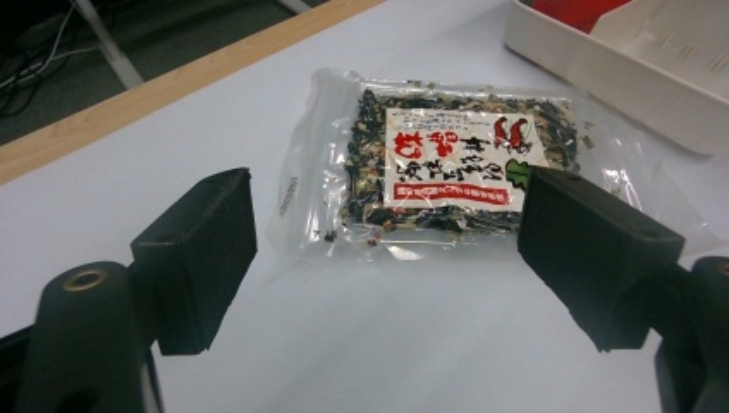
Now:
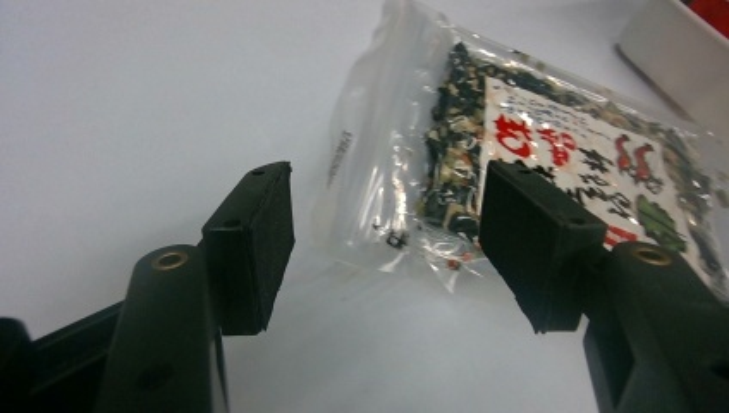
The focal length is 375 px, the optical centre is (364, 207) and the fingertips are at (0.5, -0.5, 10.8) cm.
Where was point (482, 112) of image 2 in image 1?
[383, 136]
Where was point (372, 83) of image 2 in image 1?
[306, 139]
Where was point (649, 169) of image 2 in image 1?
[521, 137]
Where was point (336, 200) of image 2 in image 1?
[289, 223]
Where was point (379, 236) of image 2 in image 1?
[318, 237]
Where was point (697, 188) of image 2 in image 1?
[564, 140]
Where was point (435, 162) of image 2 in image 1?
[352, 180]
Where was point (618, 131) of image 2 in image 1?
[496, 116]
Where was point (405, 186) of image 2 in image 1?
[333, 201]
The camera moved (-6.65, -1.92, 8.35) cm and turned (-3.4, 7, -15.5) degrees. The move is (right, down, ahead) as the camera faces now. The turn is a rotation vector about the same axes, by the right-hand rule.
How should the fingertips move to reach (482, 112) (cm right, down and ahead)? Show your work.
Match in image 1: (383, 136)
Lens distortion: small
Corrected for the turn = (383, 136) rotated by (3.4, -7, 15.5) degrees = (359, 115)
Parallax in x = 359 - 482 = -123 px
Pixels from centre = 359 - 364 = -5 px
Depth = (focal length × move right - pixels from centre × move ahead) / parallax = (375 × (-6.65) - (-5) × 8.35) / (-123) = (-2493.75 - (-41.75)) / (-123) = -2452 / (-123) = 19.9 cm
Right of the camera = (x - centre x) × depth / focal length = (482 - 364) × 19.9 / 375 = 6.3 cm
Down from the camera = (y - centre y) × depth / focal length = (112 - 207) × 19.9 / 375 = -5.0 cm
From the fingertips = (right, down, depth) - fingertips = (6.3, -5.0, 19.9) - (0.5, -0.5, 10.8) = (5.8, -4.5, 9.1) cm
Between the fingers? no
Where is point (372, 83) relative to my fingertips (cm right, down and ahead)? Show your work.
Match in image 1: (306, 139)
Lens distortion: small
Corrected for the turn = (306, 139) rotated by (3.4, -7, 15.5) degrees = (282, 94)
Parallax in x = 282 - 372 = -90 px
Pixels from centre = 282 - 364 = -82 px
Depth = (focal length × move right - pixels from centre × move ahead) / parallax = (375 × (-6.65) - (-82) × 8.35) / (-90) = (-2493.75 - (-684.7)) / (-90) = -1809.05 / (-90) = 20.1 cm
Right of the camera = (x - centre x) × depth / focal length = (372 - 364) × 20.1 / 375 = 0.4 cm
Down from the camera = (y - centre y) × depth / focal length = (83 - 207) × 20.1 / 375 = -6.6 cm
From the fingertips = (right, down, depth) - fingertips = (0.4, -6.6, 20.1) - (0.5, -0.5, 10.8) = (-0.1, -6.1, 9.3) cm
Between the fingers? no
